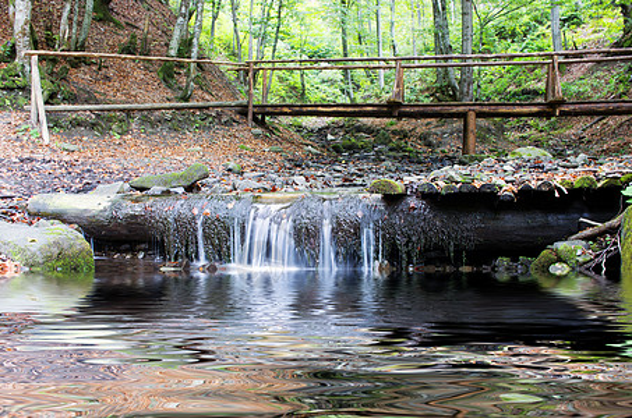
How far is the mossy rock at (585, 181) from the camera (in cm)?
604.3
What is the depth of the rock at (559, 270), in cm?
605.1
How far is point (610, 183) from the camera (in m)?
5.969
